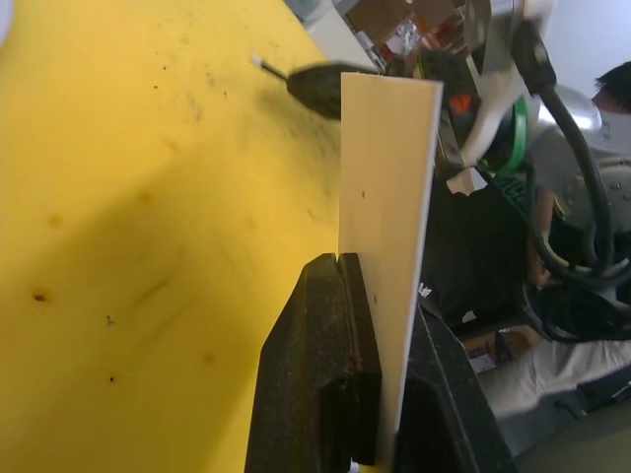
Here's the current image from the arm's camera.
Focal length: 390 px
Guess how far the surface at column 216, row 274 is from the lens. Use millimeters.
151 mm
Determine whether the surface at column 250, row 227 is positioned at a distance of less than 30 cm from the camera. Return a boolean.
True
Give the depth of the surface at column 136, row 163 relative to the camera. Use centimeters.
14.6 cm
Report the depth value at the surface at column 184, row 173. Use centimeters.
16.3 cm
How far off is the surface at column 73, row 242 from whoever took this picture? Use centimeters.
11.4 cm
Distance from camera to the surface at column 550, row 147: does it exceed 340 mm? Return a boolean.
False
